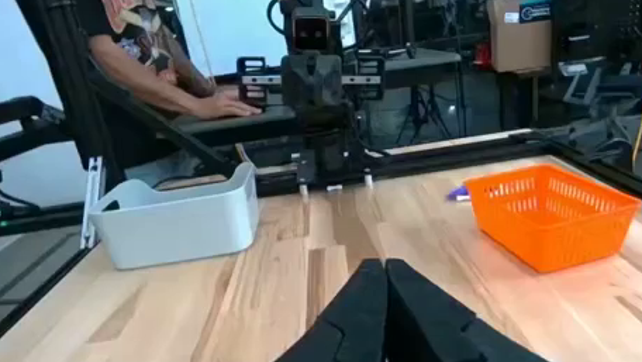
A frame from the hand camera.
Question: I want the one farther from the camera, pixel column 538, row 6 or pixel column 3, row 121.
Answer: pixel column 538, row 6

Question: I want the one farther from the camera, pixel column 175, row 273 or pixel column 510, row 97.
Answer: pixel column 510, row 97

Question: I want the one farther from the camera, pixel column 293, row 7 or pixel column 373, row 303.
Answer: pixel column 293, row 7

